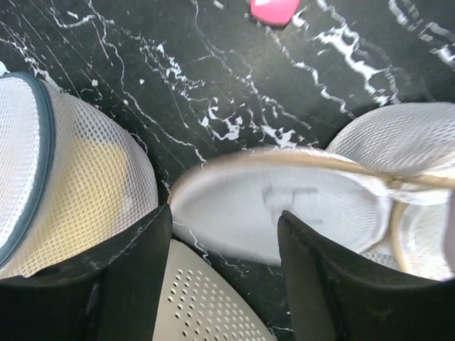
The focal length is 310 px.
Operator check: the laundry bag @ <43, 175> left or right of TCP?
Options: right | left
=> left
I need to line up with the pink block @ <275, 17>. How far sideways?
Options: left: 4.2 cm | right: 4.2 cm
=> right: 4.2 cm
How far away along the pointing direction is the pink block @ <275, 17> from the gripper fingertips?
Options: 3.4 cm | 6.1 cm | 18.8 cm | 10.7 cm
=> 18.8 cm
